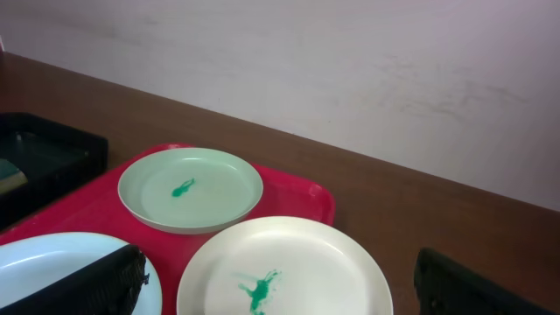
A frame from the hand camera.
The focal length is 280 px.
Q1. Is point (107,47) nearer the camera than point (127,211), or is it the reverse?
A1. Going with point (127,211).

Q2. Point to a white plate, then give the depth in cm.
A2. (289,262), 31.1 cm

